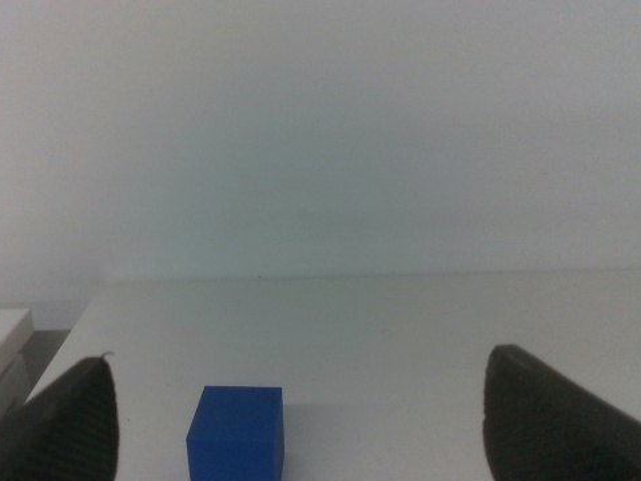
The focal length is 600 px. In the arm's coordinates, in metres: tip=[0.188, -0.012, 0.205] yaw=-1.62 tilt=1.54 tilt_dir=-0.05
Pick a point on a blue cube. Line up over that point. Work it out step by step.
Blue cube: pixel (234, 441)
Going straight down, the gripper lands: below the picture
Gap right in the picture: about -0.027 m
Gap up in the picture: about 0.166 m
Picture right, in the arm's axes = (cos(yaw), sin(yaw)) = (cos(-1.62), sin(-1.62)) = (-0.049, -0.999)
Picture up, in the arm's axes = (-sin(yaw), cos(yaw)) = (0.999, -0.049)
Move = gap right * picture right + gap up * picture up = -0.027 * (-0.049, -0.999) + 0.166 * (0.999, -0.049) = (0.167, 0.019) m
Goal = tip + move = (0.188, -0.012) + (0.167, 0.019) = (0.355, 0.007) m
Length of the move = sqrt(0.167^2 + 0.019^2) = 0.168 m
Lined up before the move (within 0.02 m)? 0.168 >= 0.02, so no
